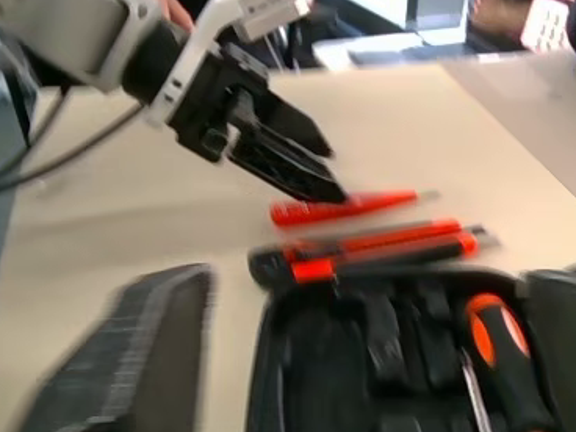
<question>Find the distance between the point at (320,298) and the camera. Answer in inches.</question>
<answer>Approximately 12.3 in.</answer>
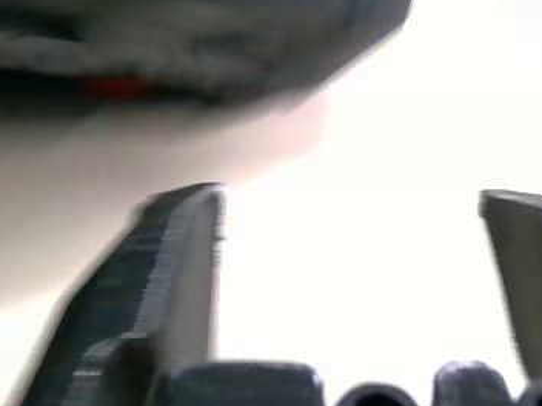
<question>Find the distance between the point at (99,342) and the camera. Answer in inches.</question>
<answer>Approximately 2.6 in.</answer>
